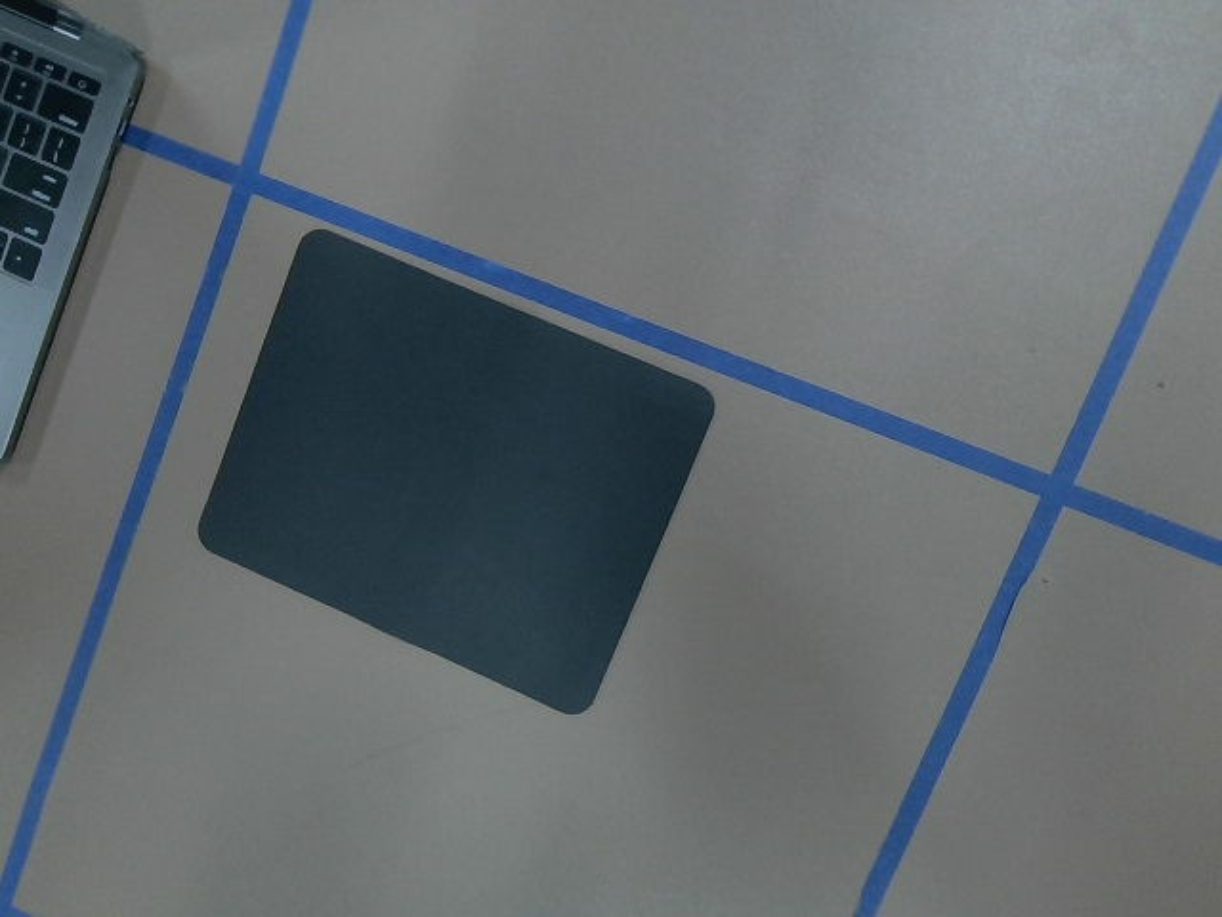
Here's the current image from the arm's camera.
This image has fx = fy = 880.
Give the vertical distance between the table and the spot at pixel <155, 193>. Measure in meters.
It's 0.00 m up.
